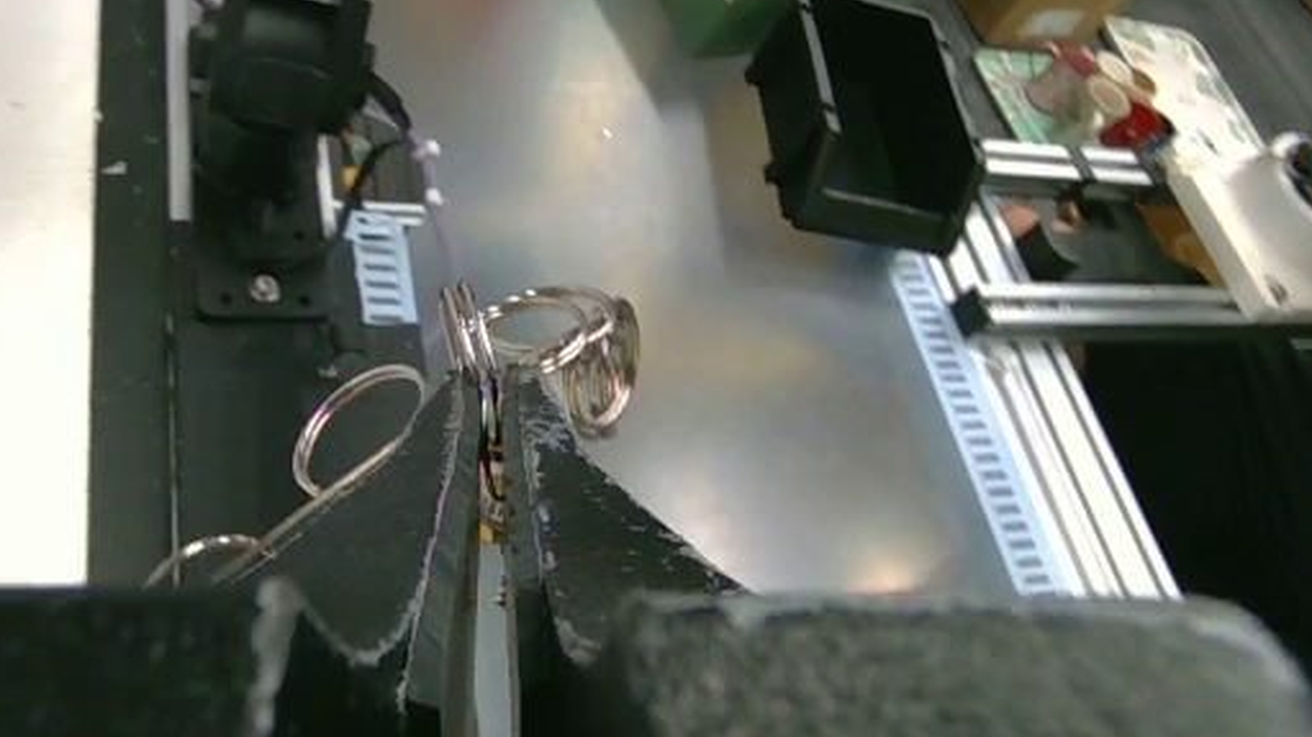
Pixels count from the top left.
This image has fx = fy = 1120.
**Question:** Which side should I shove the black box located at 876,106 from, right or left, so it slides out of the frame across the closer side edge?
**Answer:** left

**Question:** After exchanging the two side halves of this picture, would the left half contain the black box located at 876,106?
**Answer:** yes

